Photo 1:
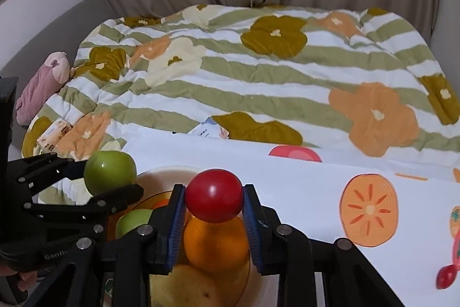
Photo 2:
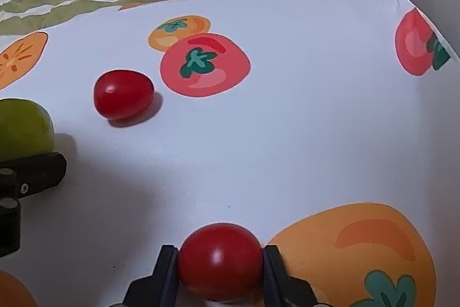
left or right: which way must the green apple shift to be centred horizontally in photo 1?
right
